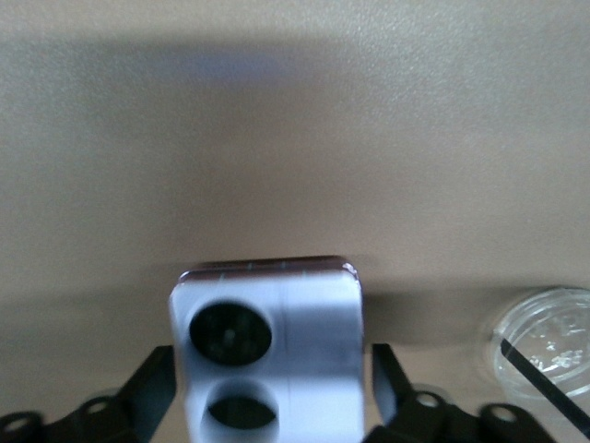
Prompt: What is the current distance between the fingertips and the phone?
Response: 3.1 centimetres

